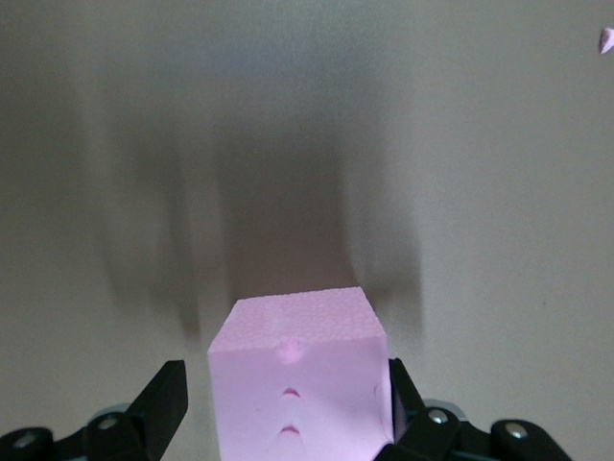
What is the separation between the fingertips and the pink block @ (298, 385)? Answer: roughly 4.3 centimeters
